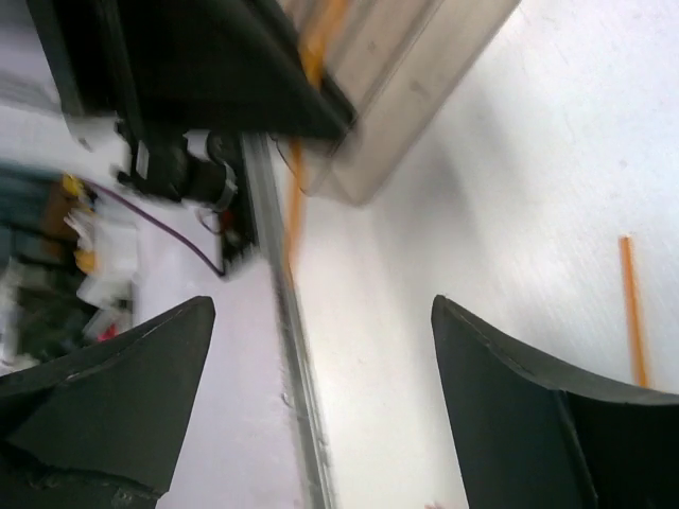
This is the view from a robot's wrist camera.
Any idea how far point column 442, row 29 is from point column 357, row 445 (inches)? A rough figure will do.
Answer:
Straight line: 14in.
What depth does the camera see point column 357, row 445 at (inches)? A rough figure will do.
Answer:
That's 14in.
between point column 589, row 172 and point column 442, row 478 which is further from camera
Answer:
Point column 442, row 478 is further.
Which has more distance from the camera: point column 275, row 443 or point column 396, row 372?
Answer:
Looks like point column 275, row 443.
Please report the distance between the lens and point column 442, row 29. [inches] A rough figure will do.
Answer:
Estimated at 13in.
